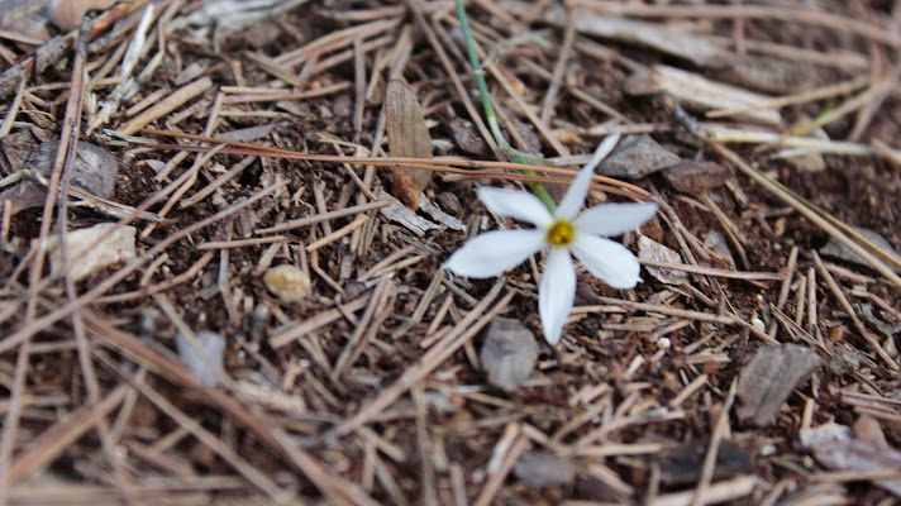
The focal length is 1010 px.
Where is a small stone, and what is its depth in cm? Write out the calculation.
Pixel: (94, 254)
Opposite edges: (49, 257), (133, 240)
Apparent size = sqrt((133 - 49)^2 + (257 - 240)^2) = 86 px
Physical size ≈ 1.2 cm
Distance = focal length * physical size / apparent size = 1010 * 1.2 / 86 = 14.1 cm
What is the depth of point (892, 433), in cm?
14.8
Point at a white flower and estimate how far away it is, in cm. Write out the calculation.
Pixel: (556, 242)
Opposite edges: (444, 265), (654, 211)
Apparent size = sqrt((654 - 444)^2 + (265 - 211)^2) = 217 px
Physical size ≈ 3.1 cm
Distance = focal length * physical size / apparent size = 1010 * 3.1 / 217 = 14.4 cm
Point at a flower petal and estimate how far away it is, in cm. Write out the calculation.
Pixel: (556, 294)
Opposite edges: (551, 344), (561, 248)
Apparent size = sqrt((561 - 551)^2 + (344 - 248)^2) = 97 px
Physical size ≈ 1.4 cm
Distance = focal length * physical size / apparent size = 1010 * 1.4 / 97 = 14.6 cm
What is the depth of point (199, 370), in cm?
13.3
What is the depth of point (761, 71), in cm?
21.2
